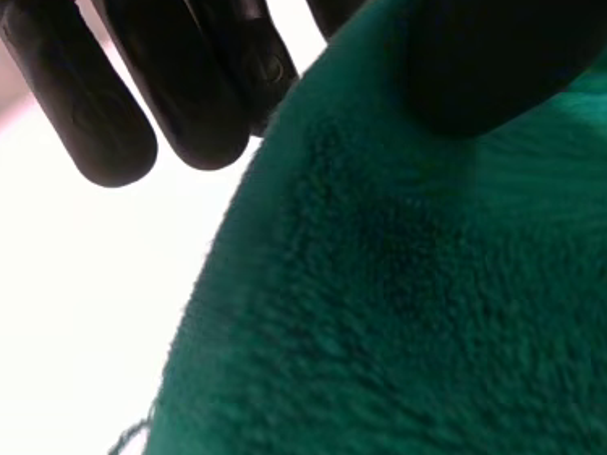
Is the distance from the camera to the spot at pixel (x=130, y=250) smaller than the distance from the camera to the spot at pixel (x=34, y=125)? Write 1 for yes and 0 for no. 1
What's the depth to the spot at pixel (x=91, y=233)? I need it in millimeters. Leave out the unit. 377
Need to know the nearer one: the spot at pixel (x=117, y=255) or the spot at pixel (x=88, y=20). spot at pixel (x=117, y=255)
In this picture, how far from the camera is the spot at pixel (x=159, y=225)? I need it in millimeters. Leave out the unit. 349
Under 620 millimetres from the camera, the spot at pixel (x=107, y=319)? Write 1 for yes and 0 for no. 1
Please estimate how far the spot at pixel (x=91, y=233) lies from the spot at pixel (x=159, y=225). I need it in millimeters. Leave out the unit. 55
